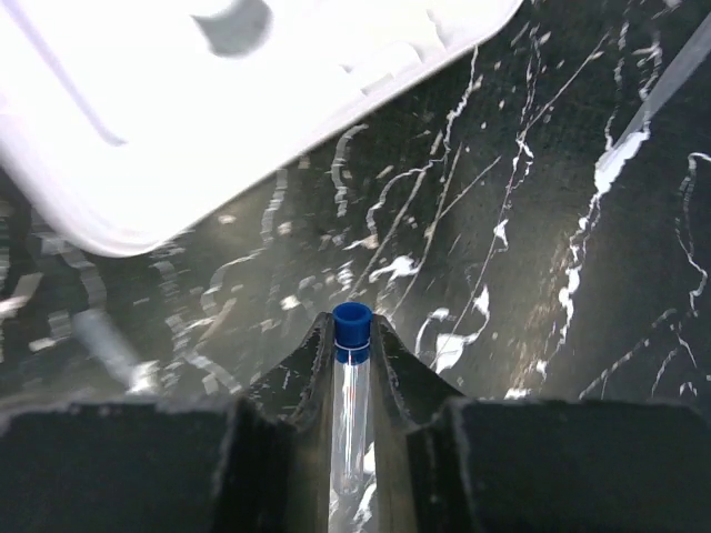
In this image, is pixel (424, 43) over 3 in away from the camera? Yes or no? yes
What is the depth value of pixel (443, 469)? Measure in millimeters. ~42 mm
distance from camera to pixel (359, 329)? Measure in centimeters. ~13.8 cm
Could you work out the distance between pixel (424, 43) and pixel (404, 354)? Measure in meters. ~0.118 m
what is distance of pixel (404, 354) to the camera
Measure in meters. ~0.104 m
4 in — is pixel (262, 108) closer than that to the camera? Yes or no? no
